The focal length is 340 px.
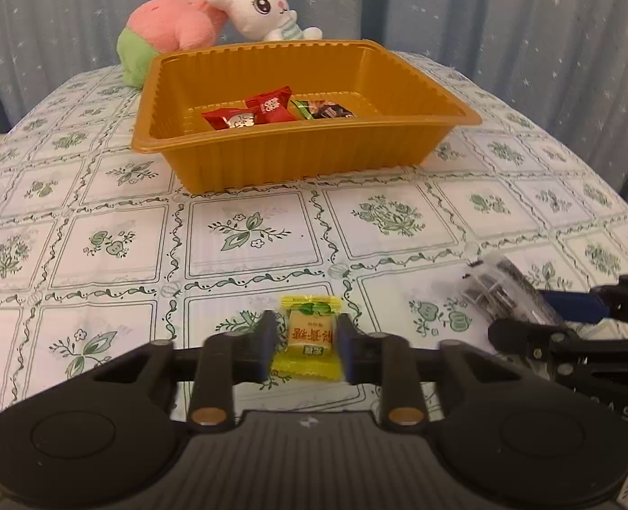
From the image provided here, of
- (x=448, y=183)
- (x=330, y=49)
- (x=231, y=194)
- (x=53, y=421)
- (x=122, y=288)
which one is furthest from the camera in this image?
(x=330, y=49)

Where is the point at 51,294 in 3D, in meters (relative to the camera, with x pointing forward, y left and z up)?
(0.169, 0.170, -0.028)

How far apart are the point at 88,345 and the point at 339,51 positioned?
390mm

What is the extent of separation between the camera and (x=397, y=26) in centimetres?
65.3

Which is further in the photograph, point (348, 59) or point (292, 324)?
point (348, 59)

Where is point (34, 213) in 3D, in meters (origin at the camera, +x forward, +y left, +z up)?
(0.216, 0.243, 0.033)

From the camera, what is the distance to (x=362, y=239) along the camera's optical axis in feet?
0.73

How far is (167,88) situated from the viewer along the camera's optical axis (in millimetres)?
282

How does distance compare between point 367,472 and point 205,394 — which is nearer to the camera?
point 367,472

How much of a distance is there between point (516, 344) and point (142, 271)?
0.727ft

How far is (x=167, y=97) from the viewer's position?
0.906 ft

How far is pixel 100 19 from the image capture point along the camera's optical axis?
0.57 m

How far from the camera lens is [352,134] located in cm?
22.8

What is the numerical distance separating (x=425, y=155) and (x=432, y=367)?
0.789 ft

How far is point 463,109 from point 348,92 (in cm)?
17.6

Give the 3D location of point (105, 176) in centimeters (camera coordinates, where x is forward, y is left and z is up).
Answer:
(25.4, 18.7, 6.9)

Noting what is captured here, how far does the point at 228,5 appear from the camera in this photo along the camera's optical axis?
1.202 feet

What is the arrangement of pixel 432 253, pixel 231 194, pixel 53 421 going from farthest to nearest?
pixel 231 194 > pixel 432 253 > pixel 53 421

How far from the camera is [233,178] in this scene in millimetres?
238

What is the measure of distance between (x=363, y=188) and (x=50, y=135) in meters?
0.38

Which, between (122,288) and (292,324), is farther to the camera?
(122,288)

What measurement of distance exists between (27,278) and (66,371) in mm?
89

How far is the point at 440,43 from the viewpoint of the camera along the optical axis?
2.209 ft
